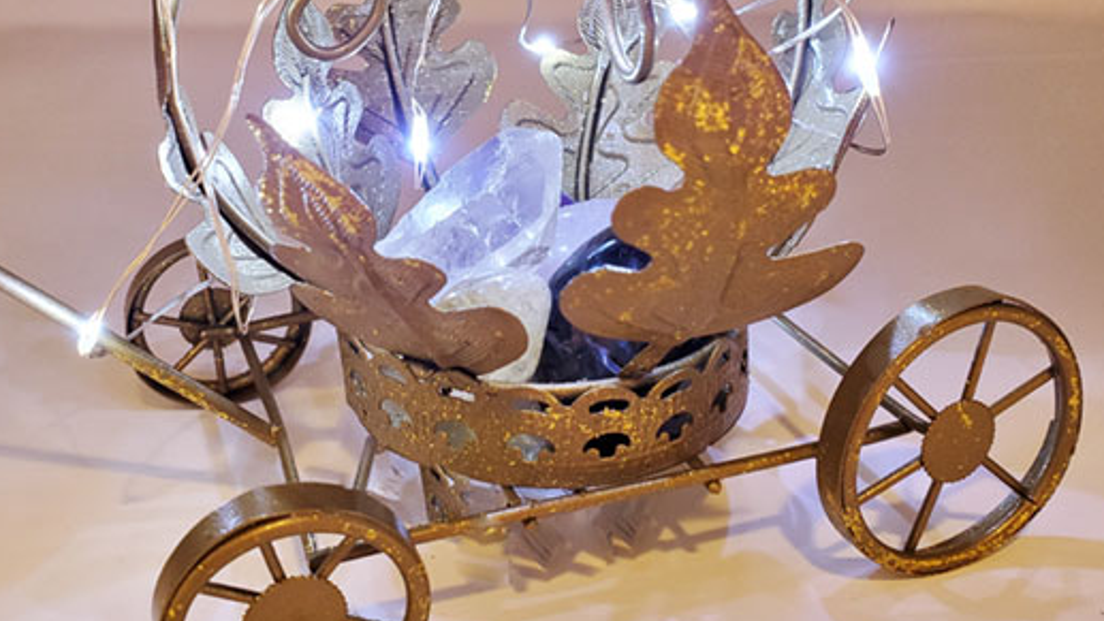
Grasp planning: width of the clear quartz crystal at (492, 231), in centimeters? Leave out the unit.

3.0

